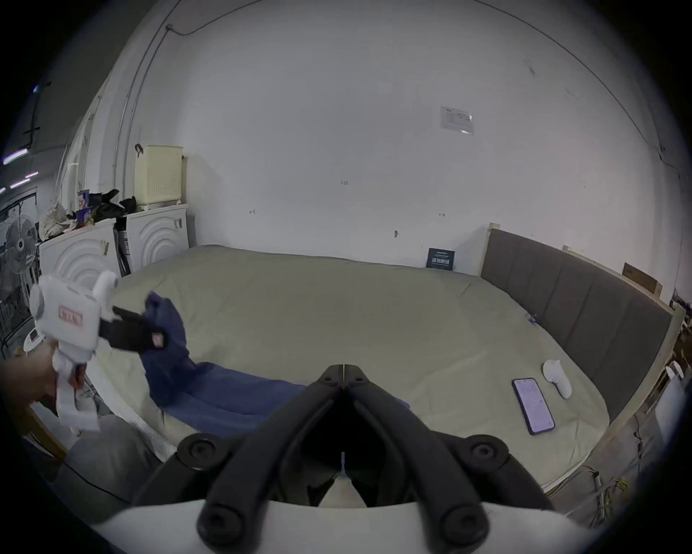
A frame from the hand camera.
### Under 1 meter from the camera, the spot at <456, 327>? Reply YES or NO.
YES

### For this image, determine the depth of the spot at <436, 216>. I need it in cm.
112.7 centimeters

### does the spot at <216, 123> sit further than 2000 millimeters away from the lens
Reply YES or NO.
NO

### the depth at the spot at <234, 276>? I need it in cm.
84.1 centimeters

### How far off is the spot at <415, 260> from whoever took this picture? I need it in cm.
123.4 centimeters

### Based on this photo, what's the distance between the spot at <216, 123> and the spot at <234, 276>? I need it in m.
1.326 meters

